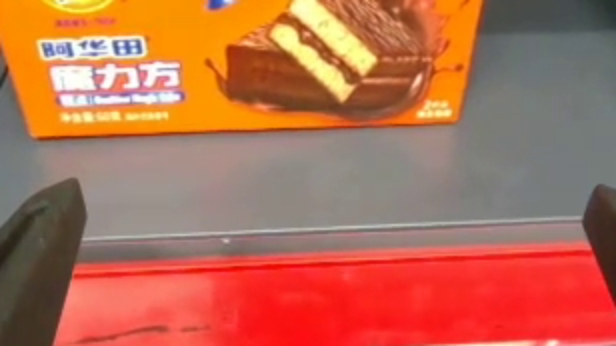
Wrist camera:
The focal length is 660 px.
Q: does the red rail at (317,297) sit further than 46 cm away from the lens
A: no
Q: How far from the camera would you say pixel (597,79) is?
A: approx. 29.5 cm
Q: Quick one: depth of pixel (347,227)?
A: approx. 22.3 cm
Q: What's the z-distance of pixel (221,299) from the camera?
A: approx. 21.9 cm
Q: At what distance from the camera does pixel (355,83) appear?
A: approx. 25.3 cm
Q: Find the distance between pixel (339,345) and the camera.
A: approx. 22.9 cm
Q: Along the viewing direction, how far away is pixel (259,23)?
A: approx. 23.5 cm
